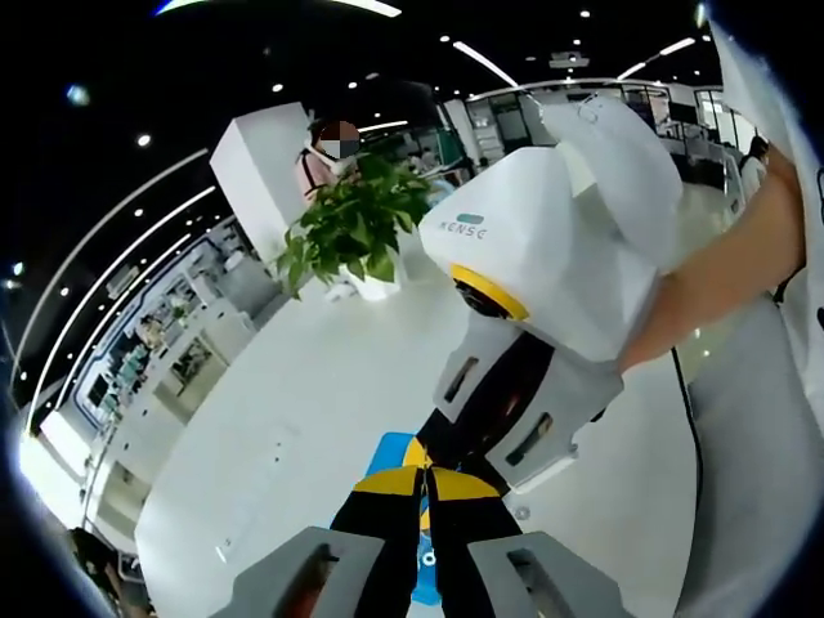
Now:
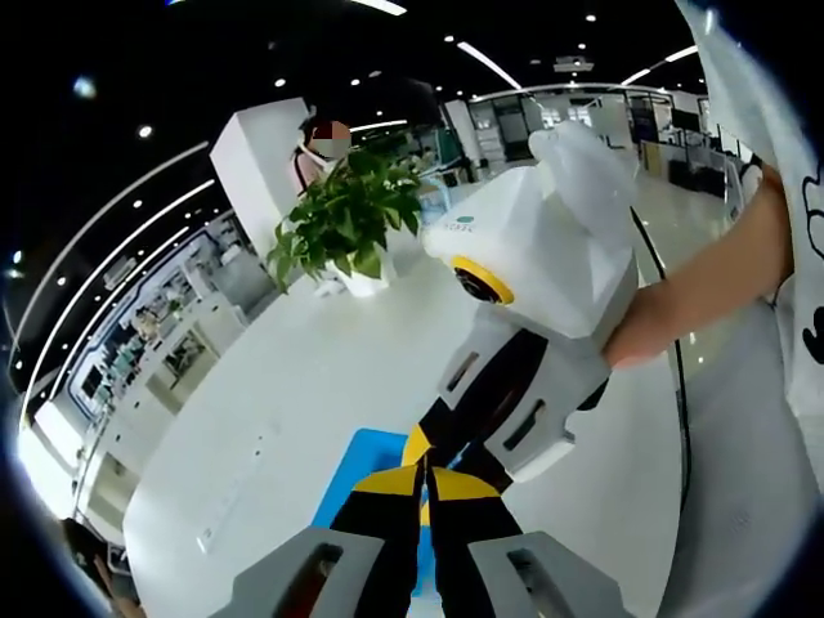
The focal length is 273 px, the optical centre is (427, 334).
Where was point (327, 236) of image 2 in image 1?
[340, 240]
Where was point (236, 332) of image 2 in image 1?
[244, 338]
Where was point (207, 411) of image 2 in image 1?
[220, 419]
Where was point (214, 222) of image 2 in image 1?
[216, 228]
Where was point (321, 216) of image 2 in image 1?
[331, 221]
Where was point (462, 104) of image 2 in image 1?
[460, 104]
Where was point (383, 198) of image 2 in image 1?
[393, 202]
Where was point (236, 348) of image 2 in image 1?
[246, 354]
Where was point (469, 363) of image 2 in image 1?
moved
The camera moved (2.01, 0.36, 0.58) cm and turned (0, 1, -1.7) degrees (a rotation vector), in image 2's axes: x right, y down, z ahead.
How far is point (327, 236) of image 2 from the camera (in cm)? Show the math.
Match in image 1: (340, 240)
Lens distortion: too large to triangulate
Depth by eye ≈ 51.2 cm
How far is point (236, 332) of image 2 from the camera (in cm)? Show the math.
Match in image 1: (244, 338)
Lens distortion: too large to triangulate
Depth by eye ≈ 202.8 cm
